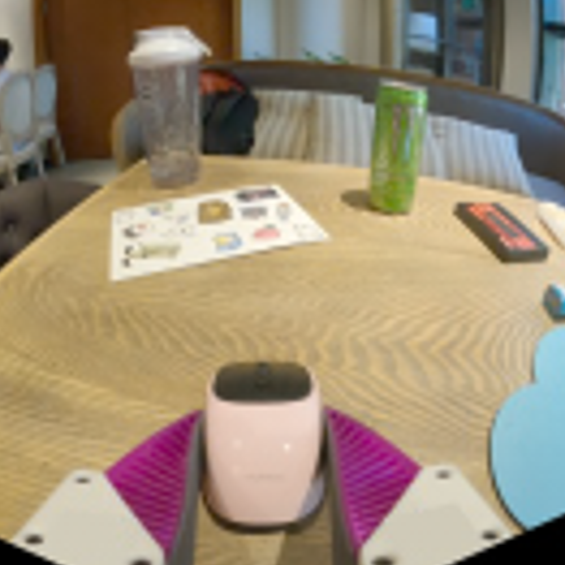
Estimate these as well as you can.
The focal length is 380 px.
Question: Estimate depth: point x=144, y=317. Report lengths in inches. Digits only.
Answer: 11.0

Question: Compute the depth of point x=62, y=71 in camera coordinates. Report lengths in inches. Digits only.
Answer: 100.2

Question: Checking: how far is point x=433, y=368 from my camera right now? Report lengths in inches. Digits only.
Answer: 9.6

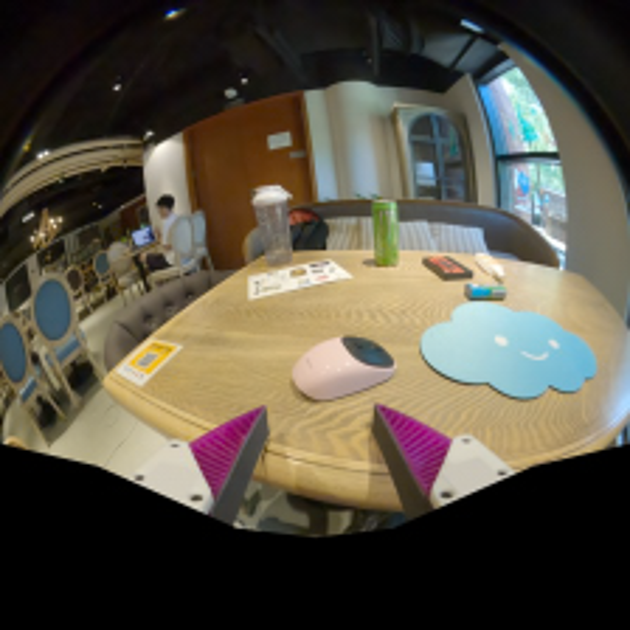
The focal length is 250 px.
Question: Estimate depth: point x=465, y=248. Report lengths in inches. Digits only.
Answer: 43.6

Question: Compute the depth of point x=198, y=248 in camera coordinates. Report lengths in inches. Digits only.
Answer: 111.6

Question: Checking: how far is point x=288, y=437 from my camera right now? Report lengths in inches. Digits only.
Answer: 7.6

